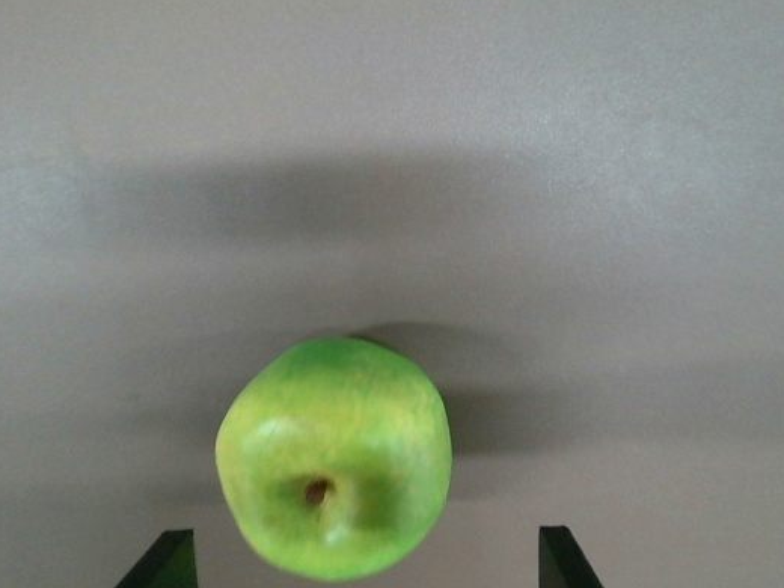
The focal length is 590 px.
fingertip line-up move for the green apple at column 333, row 453: 1cm to the left and 2cm up
the green apple at column 333, row 453 ahead of fingertips along the gripper's axis: 2cm
